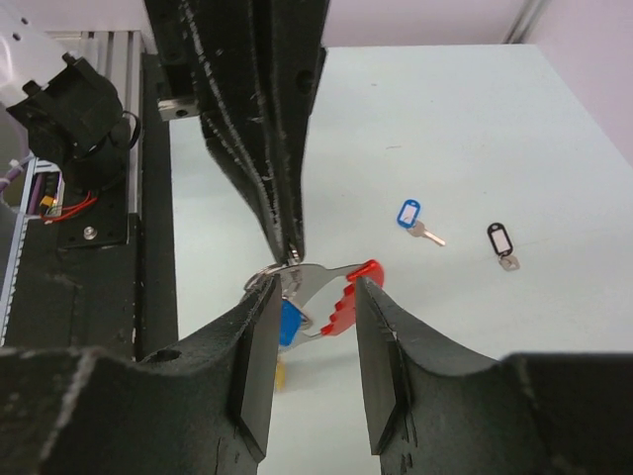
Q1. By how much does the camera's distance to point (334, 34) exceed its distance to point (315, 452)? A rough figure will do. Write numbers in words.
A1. fourteen inches

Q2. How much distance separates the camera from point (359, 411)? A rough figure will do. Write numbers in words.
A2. fifteen inches

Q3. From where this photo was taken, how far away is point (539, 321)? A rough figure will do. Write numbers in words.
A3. eighteen inches

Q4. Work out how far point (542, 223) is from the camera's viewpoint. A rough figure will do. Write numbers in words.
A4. twenty-one inches

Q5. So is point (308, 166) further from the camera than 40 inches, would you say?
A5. no

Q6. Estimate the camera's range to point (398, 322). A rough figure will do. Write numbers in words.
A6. four inches

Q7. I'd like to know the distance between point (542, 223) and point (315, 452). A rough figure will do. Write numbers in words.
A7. seventeen inches

